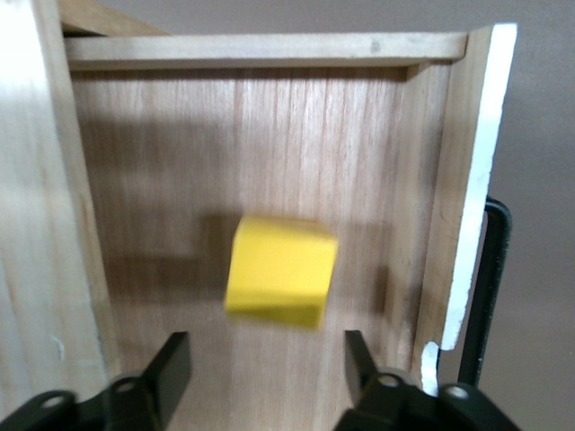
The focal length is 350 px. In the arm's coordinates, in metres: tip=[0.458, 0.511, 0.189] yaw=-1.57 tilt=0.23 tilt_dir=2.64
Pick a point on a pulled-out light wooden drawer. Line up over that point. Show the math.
Pulled-out light wooden drawer: pixel (269, 153)
Where the gripper would land: (270, 329)
Offset right in the picture: about -0.007 m
Offset up in the picture: about 0.080 m
Picture right, in the arm's axes = (cos(yaw), sin(yaw)) = (cos(-1.57), sin(-1.57)) = (0.001, -1.000)
Picture up, in the arm's axes = (-sin(yaw), cos(yaw)) = (1.000, 0.001)
Move = offset right * picture right + offset up * picture up = -0.007 * (0.001, -1.000) + 0.080 * (1.000, 0.001) = (0.080, 0.007) m
Goal = tip + move = (0.458, 0.511) + (0.080, 0.007) = (0.538, 0.518) m
Length of the move = sqrt(0.080^2 + 0.007^2) = 0.080 m
Already lined up (within 0.02 m)? 0.080 >= 0.02, so no
